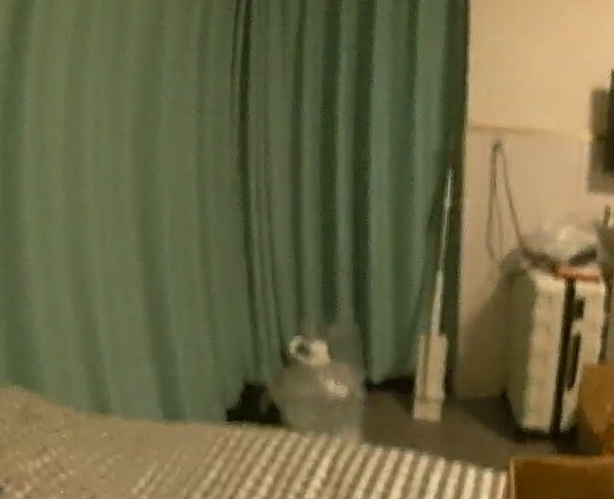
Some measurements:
The suitcase at (555, 342) sits 1.6 m from the camera.
From the viewpoint of this photo, the grey checked sheet at (288, 489) is 0.5 m away.
Depth-wise, of the surface at (165, 187) and the surface at (85, 241), the nearer is the surface at (85, 241).
The camera sees the surface at (160, 9) at a depth of 1.6 m.
